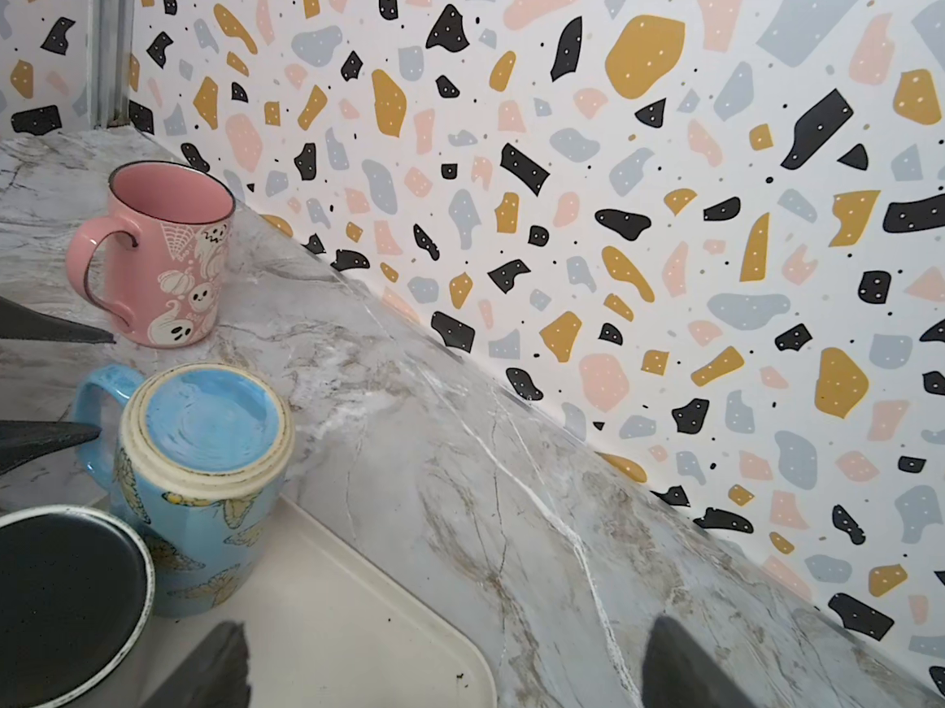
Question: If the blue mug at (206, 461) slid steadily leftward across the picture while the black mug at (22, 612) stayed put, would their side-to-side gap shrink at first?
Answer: yes

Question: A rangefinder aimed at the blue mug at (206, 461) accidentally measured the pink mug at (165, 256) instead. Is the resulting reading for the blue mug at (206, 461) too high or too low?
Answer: too high

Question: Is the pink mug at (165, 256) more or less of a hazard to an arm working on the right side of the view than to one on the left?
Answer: less

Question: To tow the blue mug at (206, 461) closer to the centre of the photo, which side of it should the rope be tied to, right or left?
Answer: right

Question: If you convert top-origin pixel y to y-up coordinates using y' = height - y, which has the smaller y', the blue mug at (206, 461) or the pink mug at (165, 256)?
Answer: the blue mug

